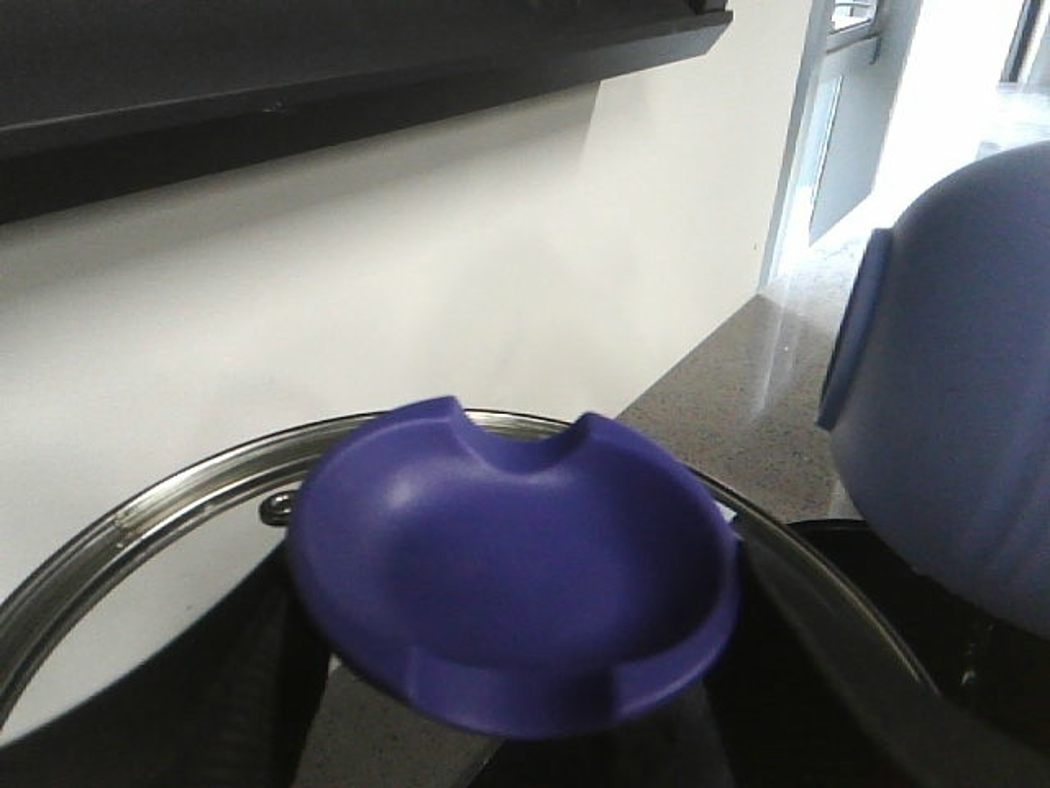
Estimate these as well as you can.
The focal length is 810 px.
So how far away from us is the blue bowl seen at (530, 590) in this picture? 11.0 centimeters.
the blue bowl seen at (530, 590), width 5.6 centimeters.
